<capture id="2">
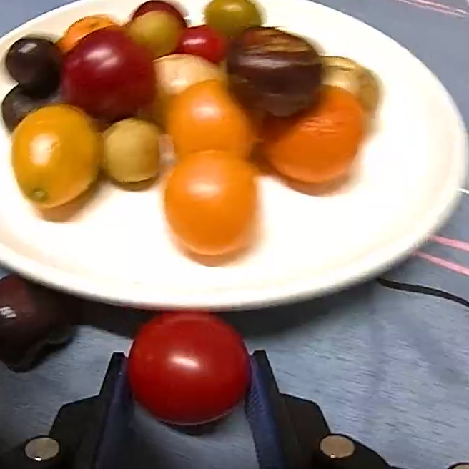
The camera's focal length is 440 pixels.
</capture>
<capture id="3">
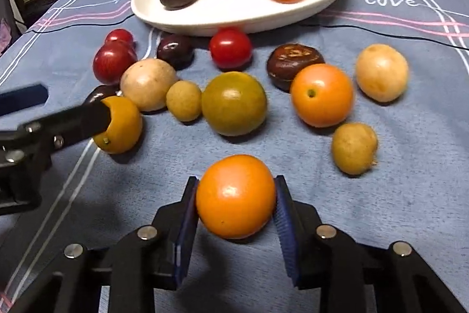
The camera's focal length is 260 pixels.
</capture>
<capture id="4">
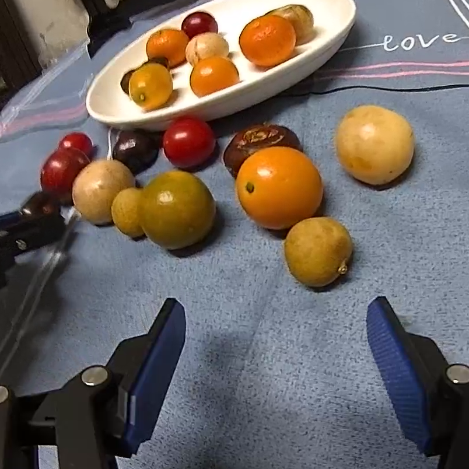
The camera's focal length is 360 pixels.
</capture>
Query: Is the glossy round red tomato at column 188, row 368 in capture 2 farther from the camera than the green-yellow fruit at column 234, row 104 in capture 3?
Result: No
